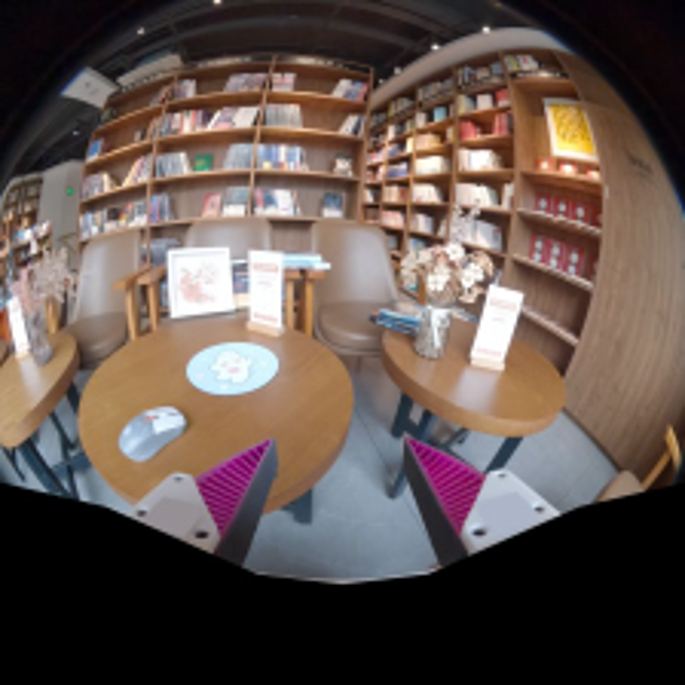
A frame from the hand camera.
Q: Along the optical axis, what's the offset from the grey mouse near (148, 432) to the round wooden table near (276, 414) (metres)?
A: approximately 0.135m
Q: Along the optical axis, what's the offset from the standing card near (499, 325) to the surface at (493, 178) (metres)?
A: approximately 1.214m
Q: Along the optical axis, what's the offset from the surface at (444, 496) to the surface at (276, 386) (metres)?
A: approximately 0.382m
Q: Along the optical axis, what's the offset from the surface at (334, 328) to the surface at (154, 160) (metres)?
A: approximately 0.255m
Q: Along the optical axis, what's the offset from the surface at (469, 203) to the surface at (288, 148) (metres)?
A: approximately -0.436m
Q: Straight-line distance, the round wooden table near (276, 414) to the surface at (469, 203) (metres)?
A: approximately 2.514m
